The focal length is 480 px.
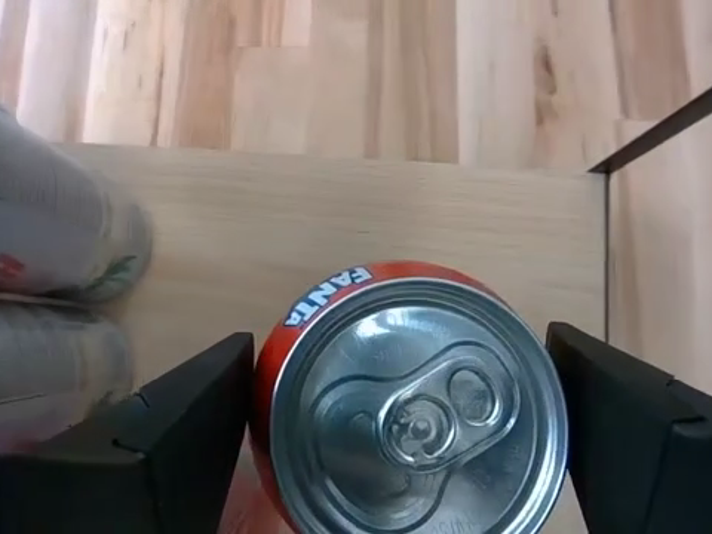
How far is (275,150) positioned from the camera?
0.278 meters

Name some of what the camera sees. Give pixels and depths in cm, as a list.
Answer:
- orange canned beverage (410, 401): 9.5 cm

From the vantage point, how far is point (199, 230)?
0.740 feet

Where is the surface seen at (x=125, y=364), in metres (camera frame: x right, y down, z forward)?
(-0.104, 0.044, 0.212)

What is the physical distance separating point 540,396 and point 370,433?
34mm

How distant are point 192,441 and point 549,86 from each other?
11.10 inches

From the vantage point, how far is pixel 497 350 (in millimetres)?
96

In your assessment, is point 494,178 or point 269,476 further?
point 494,178

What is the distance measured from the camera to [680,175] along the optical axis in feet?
0.899

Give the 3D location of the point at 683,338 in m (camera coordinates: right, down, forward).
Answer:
(0.173, 0.038, 0.260)

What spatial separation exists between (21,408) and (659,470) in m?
0.169

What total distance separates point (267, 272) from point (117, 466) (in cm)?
16.9

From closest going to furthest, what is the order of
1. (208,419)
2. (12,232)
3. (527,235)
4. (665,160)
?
(208,419), (12,232), (527,235), (665,160)

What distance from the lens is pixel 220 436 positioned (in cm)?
8.7

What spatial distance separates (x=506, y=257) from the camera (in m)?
0.223

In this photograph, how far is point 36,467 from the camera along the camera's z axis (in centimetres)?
4.3

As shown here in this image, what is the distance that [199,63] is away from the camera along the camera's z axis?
0.288m

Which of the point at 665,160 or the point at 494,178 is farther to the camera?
the point at 665,160
